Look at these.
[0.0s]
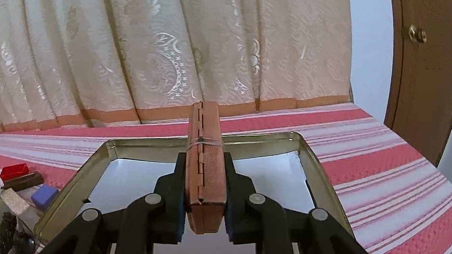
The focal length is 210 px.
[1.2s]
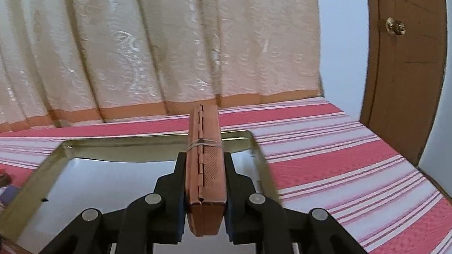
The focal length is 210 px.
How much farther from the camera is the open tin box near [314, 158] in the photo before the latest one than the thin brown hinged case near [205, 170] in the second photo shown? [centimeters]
11.7 centimetres
